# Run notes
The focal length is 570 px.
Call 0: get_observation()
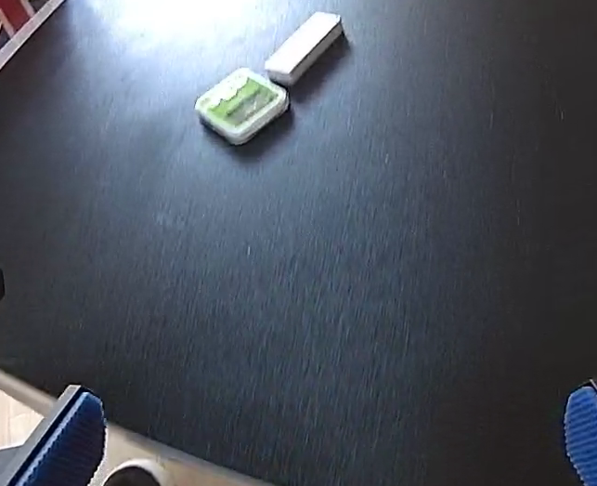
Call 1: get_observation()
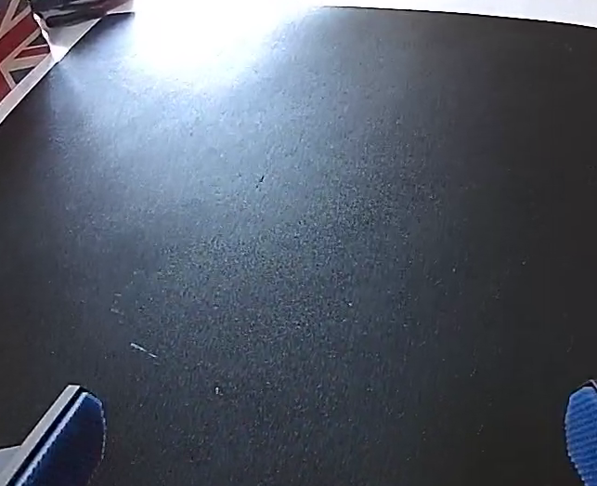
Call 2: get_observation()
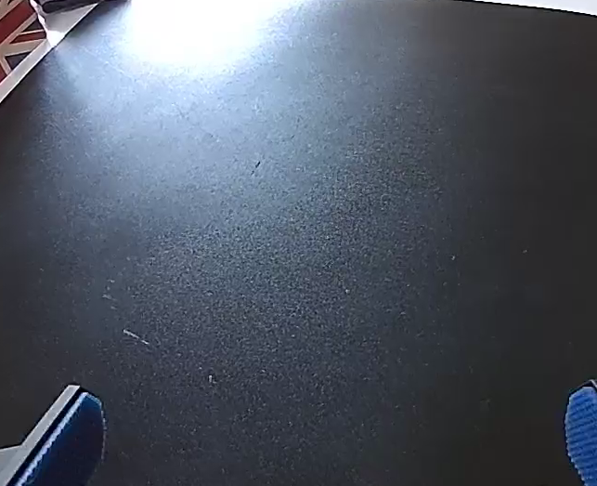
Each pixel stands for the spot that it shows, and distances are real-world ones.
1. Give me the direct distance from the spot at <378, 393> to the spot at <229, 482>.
~76 mm
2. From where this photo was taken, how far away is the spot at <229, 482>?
I'd estimate 230 mm.
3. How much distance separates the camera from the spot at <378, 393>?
I'd estimate 243 mm.
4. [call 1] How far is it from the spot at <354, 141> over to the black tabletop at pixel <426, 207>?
I get 73 mm.
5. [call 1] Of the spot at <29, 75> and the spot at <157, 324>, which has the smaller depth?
Going with the spot at <157, 324>.
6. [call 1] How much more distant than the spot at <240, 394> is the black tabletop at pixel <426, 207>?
Depth difference is 49 mm.
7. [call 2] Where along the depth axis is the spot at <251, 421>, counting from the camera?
It's about 246 mm away.
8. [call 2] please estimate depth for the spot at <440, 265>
Somewhere near 277 mm.
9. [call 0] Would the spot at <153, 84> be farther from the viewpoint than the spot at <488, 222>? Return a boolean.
true
